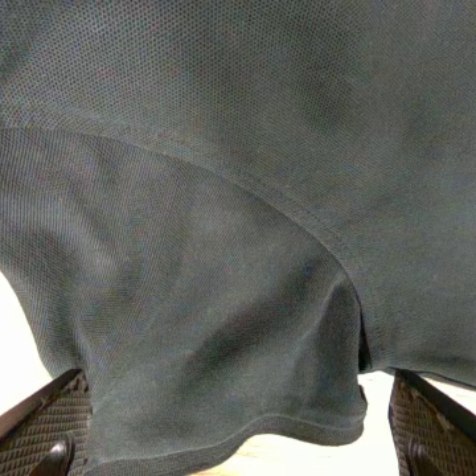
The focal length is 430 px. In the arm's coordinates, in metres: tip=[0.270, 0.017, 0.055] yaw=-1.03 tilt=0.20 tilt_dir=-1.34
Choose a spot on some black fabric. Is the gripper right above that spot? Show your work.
Black fabric: at (257, 179)
Where the gripper would land: (204, 240)
Offset right in the picture ≈ 0.018 m
Offset up in the picture ≈ 0.023 m
Picture right, in the arm's axes = (cos(yaw), sin(yaw)) = (cos(-1.03), sin(-1.03)) = (0.515, -0.857)
Picture up, in the arm's axes = (-sin(yaw), cos(yaw)) = (0.857, 0.515)
Move = offset right × picture right + offset up × picture up = 0.018 × (0.515, -0.857) + 0.023 × (0.857, 0.515) = (0.029, -0.004) m
Goal = tip + move = (0.270, 0.017) + (0.029, -0.004) = (0.299, 0.013) m
Length of the move = √(0.029² + (-0.004)²) = 0.029 m
Lined up (within 0.02 m)? 0.029 ≥ 0.02, so no
